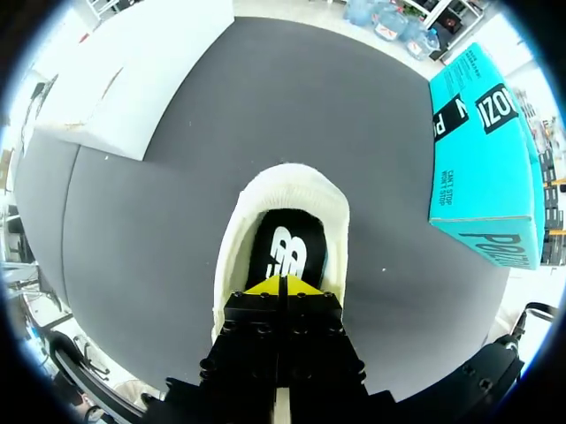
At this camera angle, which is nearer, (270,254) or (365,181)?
(270,254)

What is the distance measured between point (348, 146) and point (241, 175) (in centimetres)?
11.9

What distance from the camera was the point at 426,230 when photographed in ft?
0.64

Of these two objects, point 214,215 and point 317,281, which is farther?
point 214,215

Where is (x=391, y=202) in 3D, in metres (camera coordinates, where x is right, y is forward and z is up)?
(0.123, 0.192, 0.007)

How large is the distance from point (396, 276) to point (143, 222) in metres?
0.30

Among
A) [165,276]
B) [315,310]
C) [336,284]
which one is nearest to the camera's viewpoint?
[315,310]

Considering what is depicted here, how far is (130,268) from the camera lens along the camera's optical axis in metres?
0.17

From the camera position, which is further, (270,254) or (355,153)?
(355,153)

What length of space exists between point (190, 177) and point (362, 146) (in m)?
0.19

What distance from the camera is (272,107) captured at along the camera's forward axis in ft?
0.62

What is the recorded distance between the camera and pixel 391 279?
0.19m

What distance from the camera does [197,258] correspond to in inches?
6.80

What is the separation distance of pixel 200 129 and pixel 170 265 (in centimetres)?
15.4

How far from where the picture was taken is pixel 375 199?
0.19 meters

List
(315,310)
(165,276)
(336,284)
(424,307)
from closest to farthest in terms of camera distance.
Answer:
(315,310)
(336,284)
(165,276)
(424,307)

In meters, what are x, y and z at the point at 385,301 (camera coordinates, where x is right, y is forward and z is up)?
(0.123, 0.185, -0.114)

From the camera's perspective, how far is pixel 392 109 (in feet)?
0.66

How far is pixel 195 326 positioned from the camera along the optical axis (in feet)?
0.55

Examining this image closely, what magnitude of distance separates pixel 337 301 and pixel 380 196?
0.15m

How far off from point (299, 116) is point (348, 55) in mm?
156

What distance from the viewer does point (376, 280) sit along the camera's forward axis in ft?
0.61

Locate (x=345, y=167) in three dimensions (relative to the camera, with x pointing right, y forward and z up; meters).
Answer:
(0.064, 0.189, 0.044)
